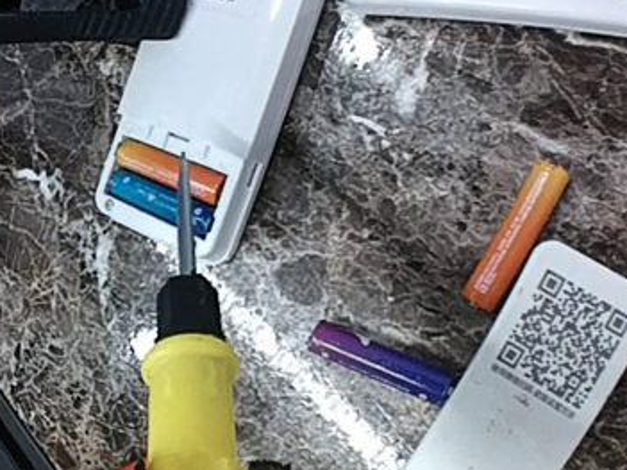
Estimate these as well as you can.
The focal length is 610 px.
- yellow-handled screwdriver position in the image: (188, 428)
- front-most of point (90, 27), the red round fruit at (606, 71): Not in this picture
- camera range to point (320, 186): 19cm
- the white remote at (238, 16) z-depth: 18cm
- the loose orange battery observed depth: 16cm
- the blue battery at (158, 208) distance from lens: 19cm
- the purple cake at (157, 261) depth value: No purple cake visible
